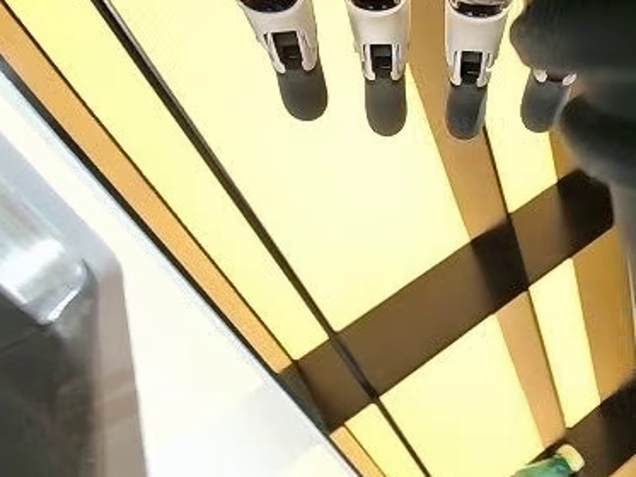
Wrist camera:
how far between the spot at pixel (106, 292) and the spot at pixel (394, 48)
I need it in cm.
22.7 cm
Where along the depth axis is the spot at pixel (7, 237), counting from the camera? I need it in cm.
30.4 cm
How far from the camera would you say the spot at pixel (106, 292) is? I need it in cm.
32.1 cm
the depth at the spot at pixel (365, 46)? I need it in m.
0.163 m
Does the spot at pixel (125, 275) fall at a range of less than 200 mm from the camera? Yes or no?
no
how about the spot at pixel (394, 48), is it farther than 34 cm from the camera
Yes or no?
no
